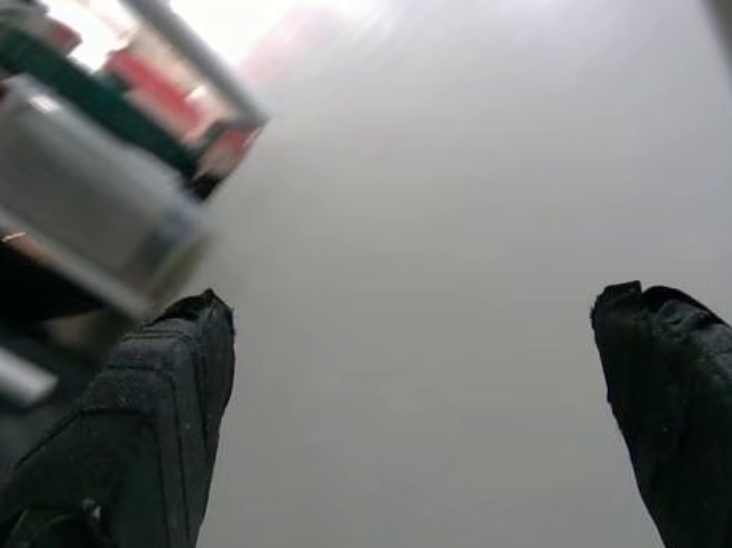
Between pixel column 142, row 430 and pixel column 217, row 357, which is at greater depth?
pixel column 217, row 357
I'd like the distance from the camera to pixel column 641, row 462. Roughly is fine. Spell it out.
ninety-one millimetres
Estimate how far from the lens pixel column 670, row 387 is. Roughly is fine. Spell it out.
eighty-three millimetres
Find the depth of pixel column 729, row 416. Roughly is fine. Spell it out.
seventy-one millimetres
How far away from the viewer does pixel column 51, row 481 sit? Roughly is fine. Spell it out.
sixty-two millimetres
